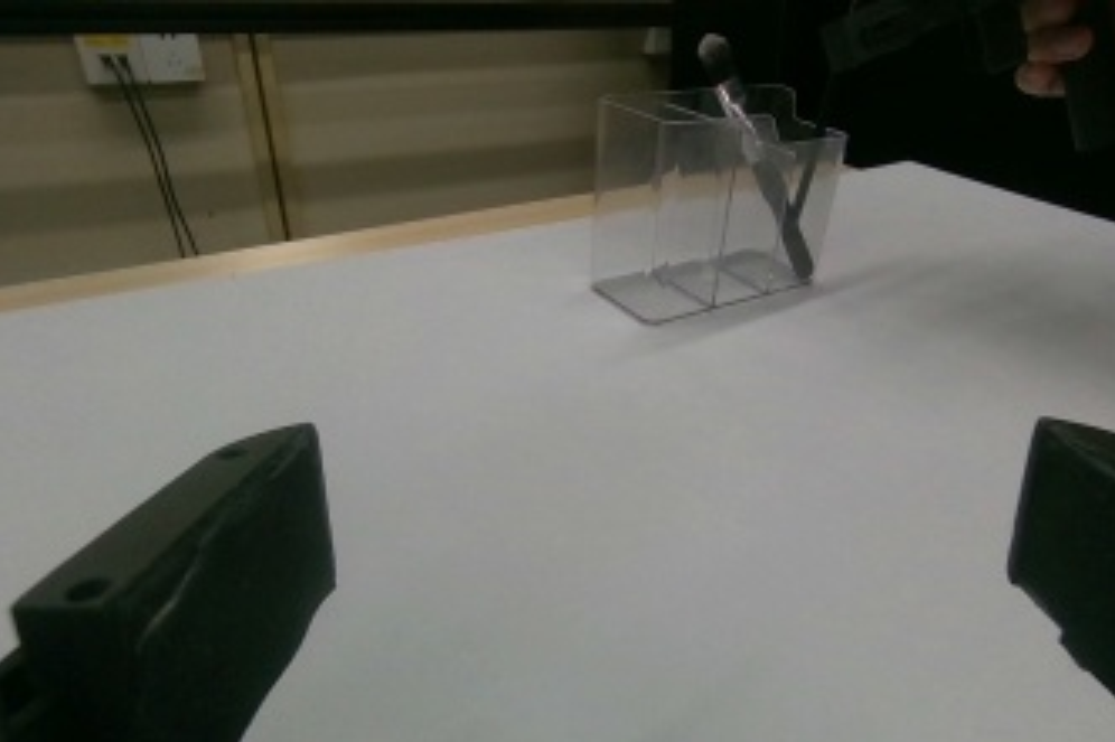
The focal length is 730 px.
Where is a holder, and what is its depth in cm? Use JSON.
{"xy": [713, 179], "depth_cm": 34.5}
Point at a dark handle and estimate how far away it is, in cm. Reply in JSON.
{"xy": [1093, 75], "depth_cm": 34.6}
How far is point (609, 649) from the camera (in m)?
0.20
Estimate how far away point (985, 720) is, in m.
0.19
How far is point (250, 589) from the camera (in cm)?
7.4
